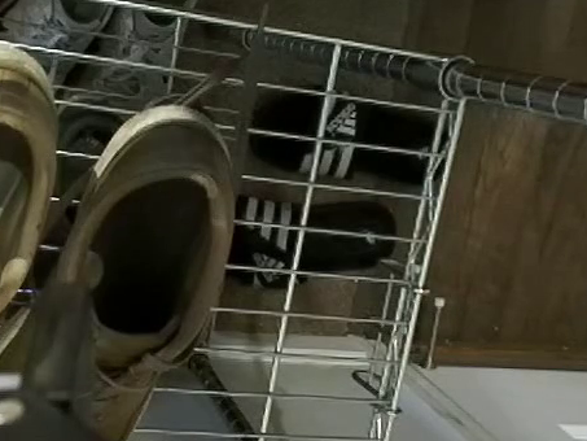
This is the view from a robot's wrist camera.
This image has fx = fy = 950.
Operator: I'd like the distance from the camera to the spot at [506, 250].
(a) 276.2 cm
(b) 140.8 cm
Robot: (b)
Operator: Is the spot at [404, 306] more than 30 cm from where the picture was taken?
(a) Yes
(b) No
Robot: (a)
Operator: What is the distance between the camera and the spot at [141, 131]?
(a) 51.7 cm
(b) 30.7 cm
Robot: (a)
